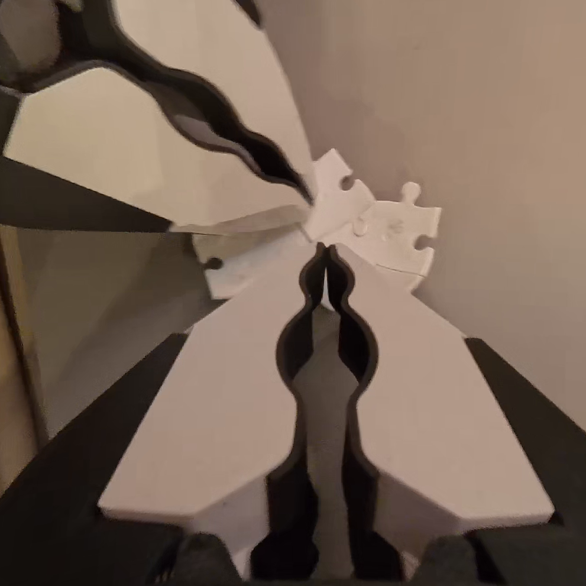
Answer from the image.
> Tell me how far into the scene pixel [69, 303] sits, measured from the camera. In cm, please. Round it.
18 cm
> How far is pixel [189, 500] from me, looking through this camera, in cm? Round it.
7 cm
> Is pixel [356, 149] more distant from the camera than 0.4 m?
No
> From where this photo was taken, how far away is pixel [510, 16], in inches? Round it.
7 in
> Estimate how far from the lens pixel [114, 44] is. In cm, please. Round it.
11 cm
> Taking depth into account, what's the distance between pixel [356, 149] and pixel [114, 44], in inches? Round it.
4 in
